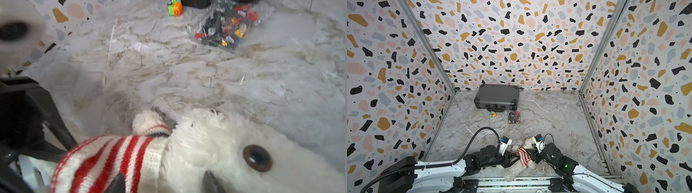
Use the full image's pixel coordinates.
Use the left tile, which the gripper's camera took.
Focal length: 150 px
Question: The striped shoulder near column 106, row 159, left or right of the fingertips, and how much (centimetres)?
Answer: Seen from the wrist camera, the striped shoulder near column 106, row 159 is offset from the fingertips by 4.6 cm left.

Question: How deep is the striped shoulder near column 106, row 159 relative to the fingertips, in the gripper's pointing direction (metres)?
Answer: Projected onto the approach axis, the distance from the fingertips to the striped shoulder near column 106, row 159 comes to 0.024 m.

